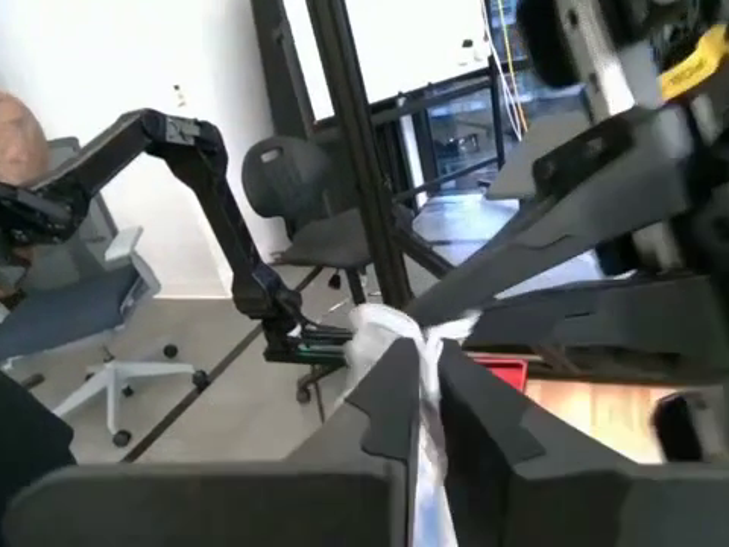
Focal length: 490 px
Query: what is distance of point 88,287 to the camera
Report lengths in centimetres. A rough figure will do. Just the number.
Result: 213
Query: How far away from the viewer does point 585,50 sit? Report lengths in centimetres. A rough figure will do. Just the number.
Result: 15
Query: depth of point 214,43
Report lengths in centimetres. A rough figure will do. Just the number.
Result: 264
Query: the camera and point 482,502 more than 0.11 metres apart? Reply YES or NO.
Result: NO
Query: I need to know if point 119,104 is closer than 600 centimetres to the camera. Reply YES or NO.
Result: YES
